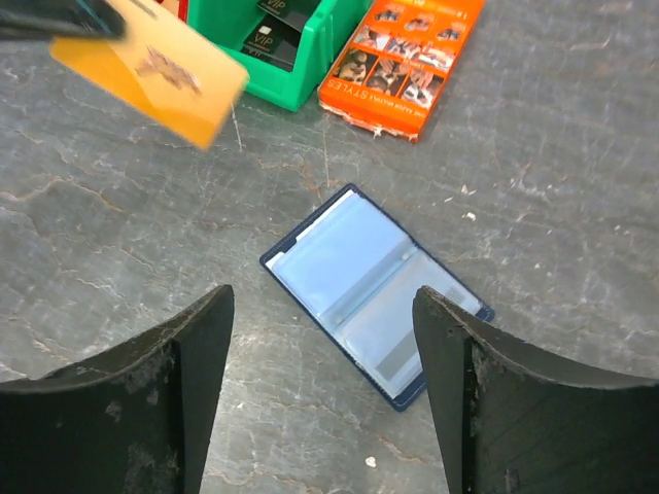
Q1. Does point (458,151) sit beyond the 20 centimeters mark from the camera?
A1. yes

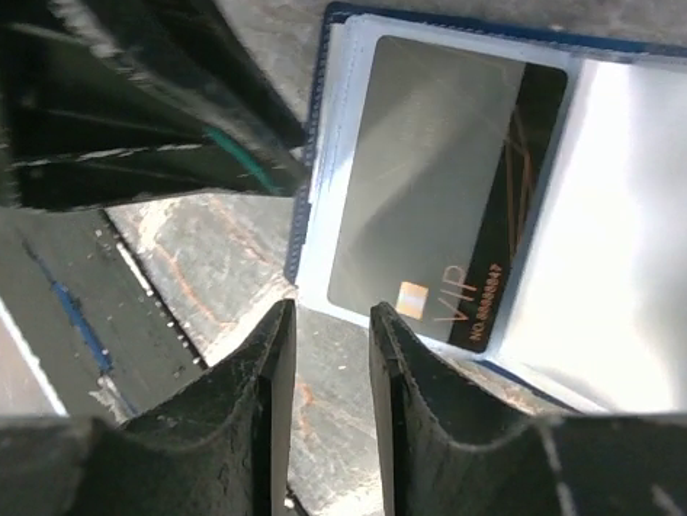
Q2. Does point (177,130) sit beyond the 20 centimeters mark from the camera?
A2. no

